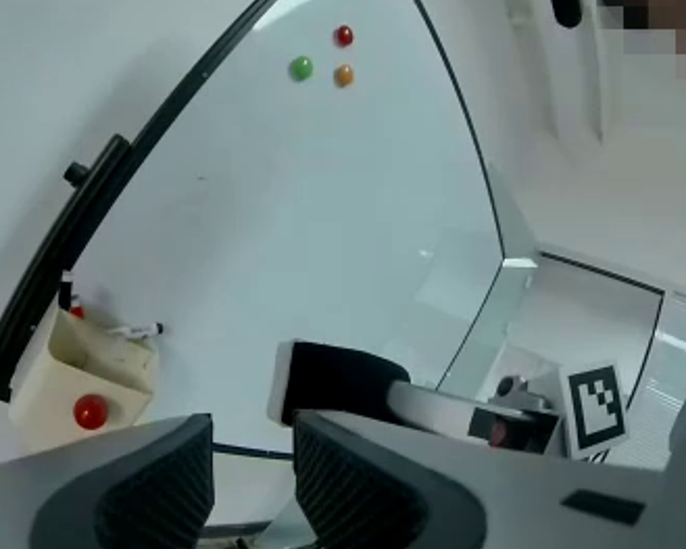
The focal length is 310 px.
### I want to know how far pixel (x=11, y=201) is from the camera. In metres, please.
0.183

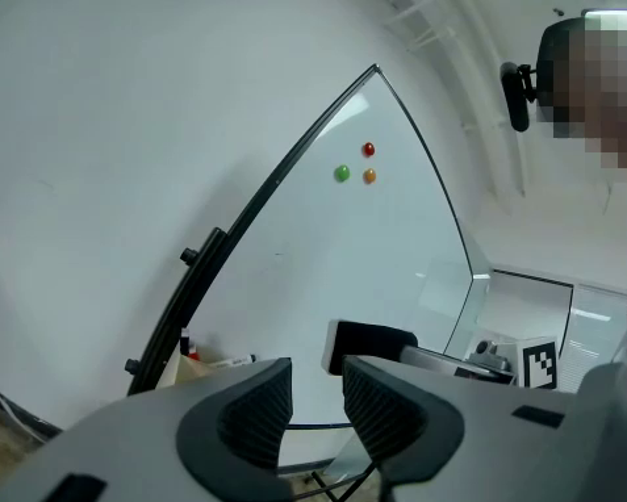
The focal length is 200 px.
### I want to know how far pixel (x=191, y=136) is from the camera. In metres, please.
0.240

